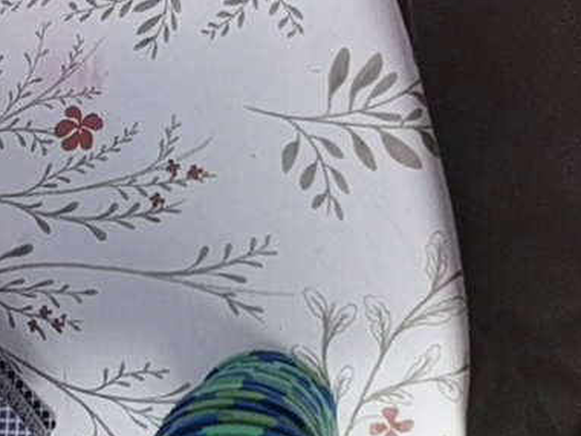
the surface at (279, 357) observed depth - 5.4 inches.
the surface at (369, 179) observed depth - 5.6 inches.
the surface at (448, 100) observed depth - 5.2 inches.
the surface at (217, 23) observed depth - 5.6 inches.
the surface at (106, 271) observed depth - 5.7 inches.
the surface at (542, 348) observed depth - 5.5 inches.
